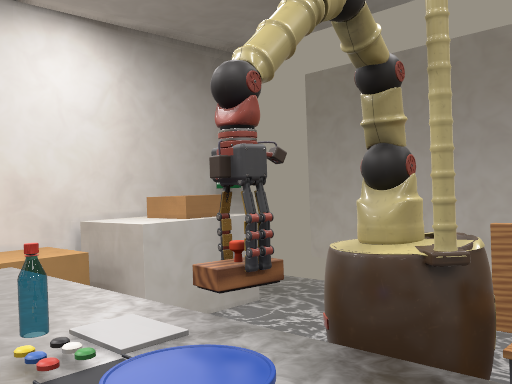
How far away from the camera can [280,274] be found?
2.595ft

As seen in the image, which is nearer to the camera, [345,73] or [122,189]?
[122,189]

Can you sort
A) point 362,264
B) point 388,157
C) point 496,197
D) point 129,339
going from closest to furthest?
1. point 129,339
2. point 362,264
3. point 388,157
4. point 496,197

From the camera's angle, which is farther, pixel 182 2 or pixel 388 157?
pixel 182 2

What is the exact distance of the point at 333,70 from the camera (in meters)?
8.07

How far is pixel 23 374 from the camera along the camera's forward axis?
0.83 meters

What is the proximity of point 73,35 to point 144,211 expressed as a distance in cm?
212.9

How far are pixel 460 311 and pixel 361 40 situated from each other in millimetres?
620

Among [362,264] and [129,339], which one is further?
[362,264]

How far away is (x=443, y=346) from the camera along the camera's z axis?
40.05 inches

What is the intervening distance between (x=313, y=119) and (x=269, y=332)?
7.60 meters

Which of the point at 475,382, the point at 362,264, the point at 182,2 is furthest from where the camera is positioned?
the point at 182,2

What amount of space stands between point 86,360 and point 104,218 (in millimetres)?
4825

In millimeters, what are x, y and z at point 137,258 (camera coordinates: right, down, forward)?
(-1069, 600, 4377)

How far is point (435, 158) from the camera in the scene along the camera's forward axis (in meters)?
1.00

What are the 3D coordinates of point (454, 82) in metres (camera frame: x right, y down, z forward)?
(2.735, -1.509, 6.684)

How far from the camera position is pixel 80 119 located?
5.33m

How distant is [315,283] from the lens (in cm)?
615.1

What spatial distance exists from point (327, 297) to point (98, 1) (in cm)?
472.9

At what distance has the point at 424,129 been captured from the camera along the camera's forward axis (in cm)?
700.5

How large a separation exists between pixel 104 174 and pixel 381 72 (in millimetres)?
4836

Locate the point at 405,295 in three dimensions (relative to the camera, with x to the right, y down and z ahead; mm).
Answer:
(315, 218, 1022)

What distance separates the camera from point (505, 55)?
20.408 feet
